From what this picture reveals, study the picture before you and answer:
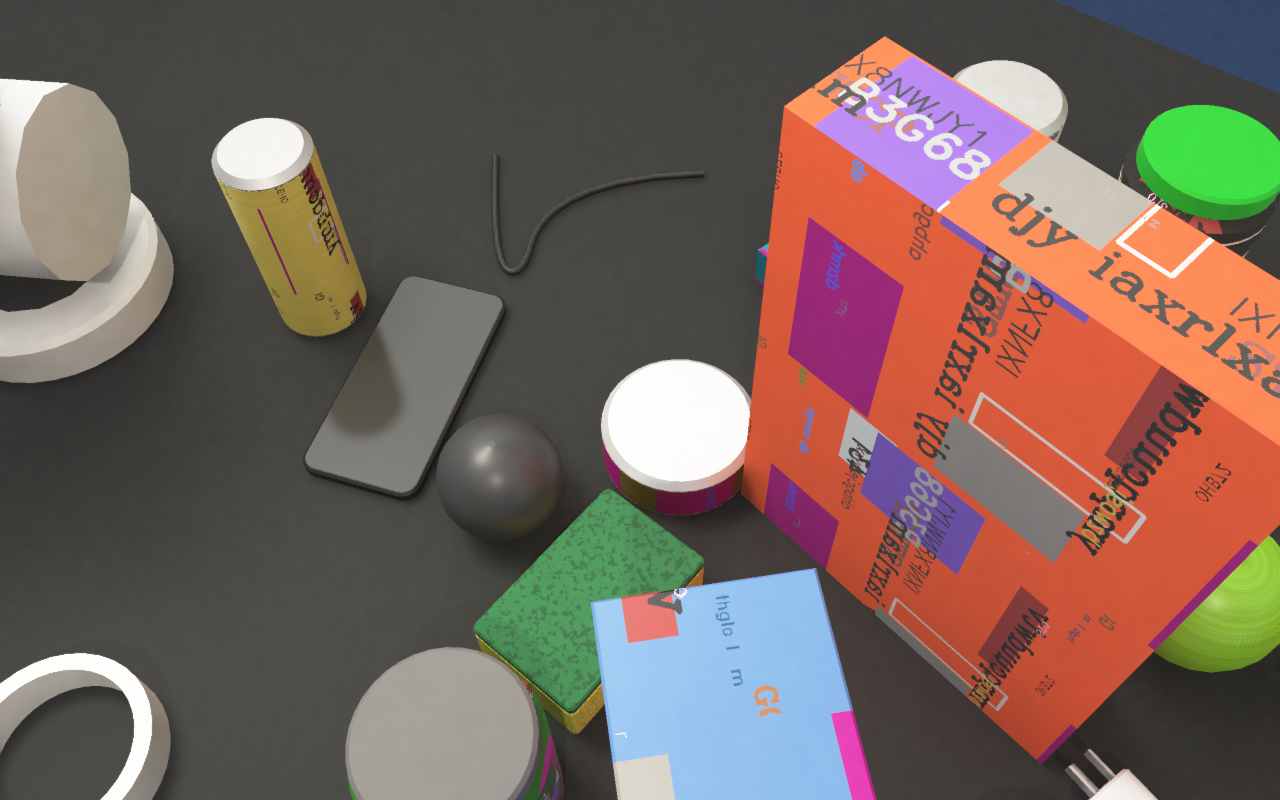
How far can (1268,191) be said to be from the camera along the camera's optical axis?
22.00 inches

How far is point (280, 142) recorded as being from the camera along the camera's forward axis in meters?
0.591

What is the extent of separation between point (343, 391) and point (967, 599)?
1.203 feet

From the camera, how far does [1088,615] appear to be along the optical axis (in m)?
0.432

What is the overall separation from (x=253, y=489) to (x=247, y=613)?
75mm

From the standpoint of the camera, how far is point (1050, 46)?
82.0 centimetres

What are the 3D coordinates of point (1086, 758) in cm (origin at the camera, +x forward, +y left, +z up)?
(54.0, -21.4, -17.2)

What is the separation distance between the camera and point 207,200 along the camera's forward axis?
0.753m

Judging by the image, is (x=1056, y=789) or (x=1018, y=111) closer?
(x=1056, y=789)

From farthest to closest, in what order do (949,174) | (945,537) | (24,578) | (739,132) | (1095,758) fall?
(739,132) → (24,578) → (1095,758) → (945,537) → (949,174)

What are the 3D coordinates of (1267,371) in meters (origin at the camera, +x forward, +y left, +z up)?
(0.324, -0.180, 0.008)

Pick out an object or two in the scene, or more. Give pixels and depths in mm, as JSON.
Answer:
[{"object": "sponge", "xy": [561, 597], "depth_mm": 551}]

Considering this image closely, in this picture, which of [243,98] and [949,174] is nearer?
[949,174]

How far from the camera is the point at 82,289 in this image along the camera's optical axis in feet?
2.190

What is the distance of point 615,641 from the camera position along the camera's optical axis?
11.30 inches

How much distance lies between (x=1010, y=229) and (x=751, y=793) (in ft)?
0.637

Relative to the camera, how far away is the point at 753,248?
2.362ft

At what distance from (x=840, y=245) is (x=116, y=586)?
0.428 meters
